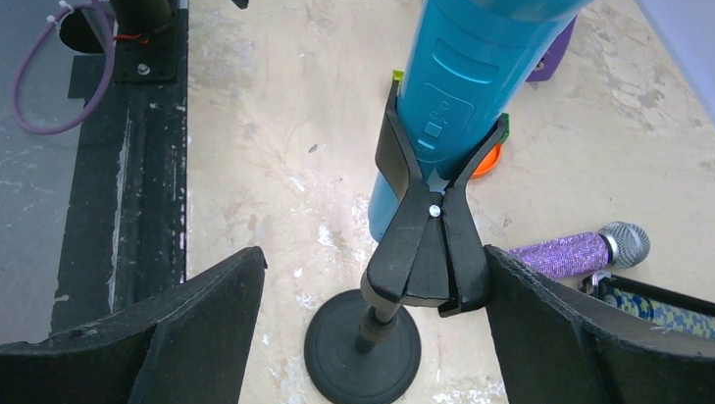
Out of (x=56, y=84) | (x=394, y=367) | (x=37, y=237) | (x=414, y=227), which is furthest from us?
(x=56, y=84)

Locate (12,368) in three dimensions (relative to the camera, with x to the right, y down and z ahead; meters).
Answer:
(-0.043, 0.021, 0.054)

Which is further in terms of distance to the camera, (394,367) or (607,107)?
(607,107)

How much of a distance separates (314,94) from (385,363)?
33.0cm

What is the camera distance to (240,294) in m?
0.130

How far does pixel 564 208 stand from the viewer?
49.2 cm

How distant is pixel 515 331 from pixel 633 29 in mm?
735

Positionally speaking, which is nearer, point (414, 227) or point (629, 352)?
point (629, 352)

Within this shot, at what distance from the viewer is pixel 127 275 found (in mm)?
412

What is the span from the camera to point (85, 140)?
47.3 centimetres

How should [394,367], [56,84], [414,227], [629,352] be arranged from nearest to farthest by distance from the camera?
[629,352], [414,227], [394,367], [56,84]

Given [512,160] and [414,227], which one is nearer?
[414,227]

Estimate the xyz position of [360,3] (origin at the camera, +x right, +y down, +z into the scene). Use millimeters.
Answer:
(5, -290, 622)

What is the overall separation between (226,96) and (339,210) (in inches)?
8.07

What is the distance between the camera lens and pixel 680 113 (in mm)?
579

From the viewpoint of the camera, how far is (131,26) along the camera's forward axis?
0.524 metres

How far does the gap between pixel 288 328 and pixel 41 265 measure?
24.0cm

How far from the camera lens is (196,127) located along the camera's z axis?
0.501m

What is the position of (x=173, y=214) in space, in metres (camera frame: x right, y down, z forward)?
(-0.190, 0.013, 0.447)

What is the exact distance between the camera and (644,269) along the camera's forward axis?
0.465 m

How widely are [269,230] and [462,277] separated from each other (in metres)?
0.342

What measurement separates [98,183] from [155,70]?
0.521ft

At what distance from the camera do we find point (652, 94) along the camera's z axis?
591mm
